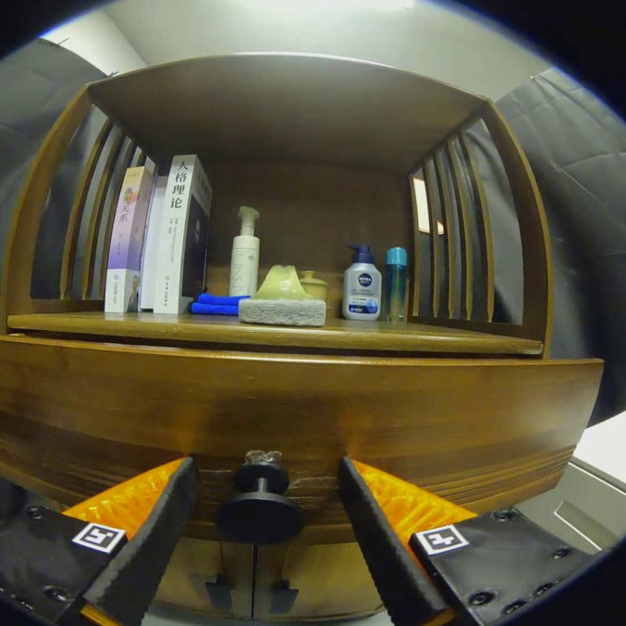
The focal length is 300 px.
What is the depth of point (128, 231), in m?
0.333
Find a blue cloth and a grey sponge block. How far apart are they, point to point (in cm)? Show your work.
Blue cloth: pixel (209, 299), depth ≈ 38.9 cm
Grey sponge block: pixel (263, 311), depth ≈ 22.6 cm
Gap in the image plane ≈ 8.8 cm
Depth gap = 38.9 - 22.6 = 16.3 cm
Distance = sqrt(gap in the image plane^2 + depth gap^2) = sqrt(8.8^2 + 16.3^2) = 18.5 cm
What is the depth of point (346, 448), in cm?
14.7
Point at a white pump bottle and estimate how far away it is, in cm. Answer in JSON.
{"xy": [246, 243], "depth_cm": 43.9}
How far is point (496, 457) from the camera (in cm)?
15.2
